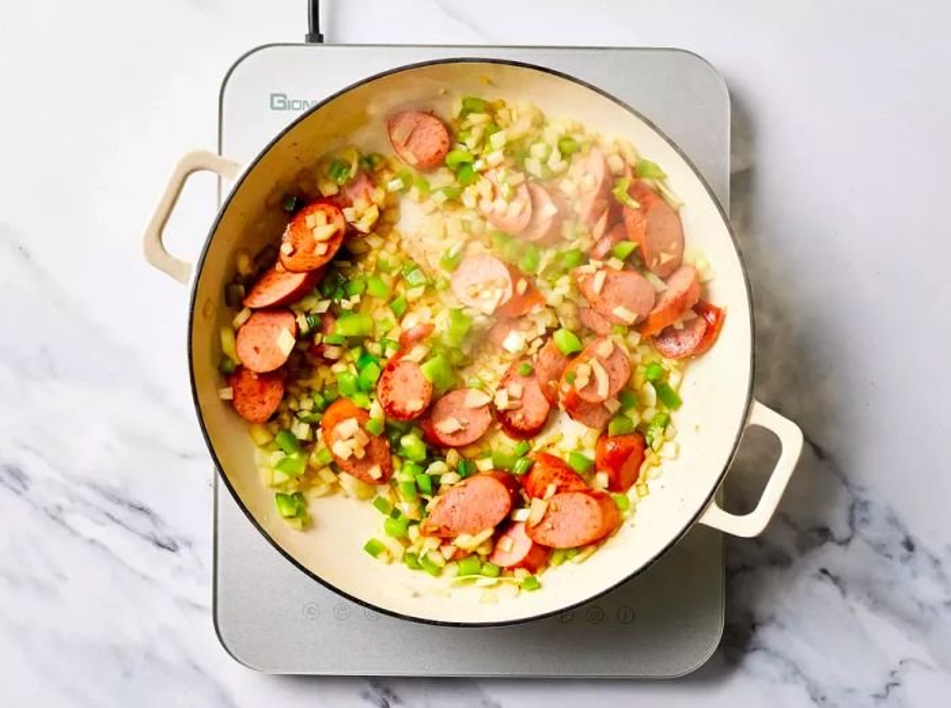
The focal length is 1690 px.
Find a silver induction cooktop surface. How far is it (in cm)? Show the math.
Location: (535, 648)
Edges: (459, 670), (487, 50)
Span in the image = √((487 - 459)² + (670 - 50)²) = 621 px
True span ≈ 34.7 cm
Distance from the camera = focal length · true span / span in the image = 1690 · 34.7 / 621 = 94.4 cm
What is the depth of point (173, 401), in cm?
96.1
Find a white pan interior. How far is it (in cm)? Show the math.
Location: (362, 521)
Edges: (276, 142), (663, 549)
Span in the image = √((663 - 276)² + (549 - 142)²) = 562 px
True span ≈ 30.5 cm
Distance from the camera = focal length · true span / span in the image = 1690 · 30.5 / 562 = 91.7 cm
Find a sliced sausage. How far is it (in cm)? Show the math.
Location: (472, 506)
Edges: (420, 532), (514, 483)
Span in the image = √((514 - 420)² + (532 - 483)²) = 106 px
True span ≈ 5.8 cm
Distance from the camera = focal length · true span / span in the image = 1690 · 5.8 / 106 = 92.5 cm
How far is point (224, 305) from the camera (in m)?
0.93
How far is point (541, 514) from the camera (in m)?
0.92
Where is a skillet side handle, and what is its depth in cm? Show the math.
Location: (773, 483)
Edges: (735, 534), (788, 419)
Span in the image = √((788 - 735)² + (534 - 419)²) = 127 px
True span ≈ 6.6 cm
Distance from the camera = focal length · true span / span in the image = 1690 · 6.6 / 127 = 87.8 cm
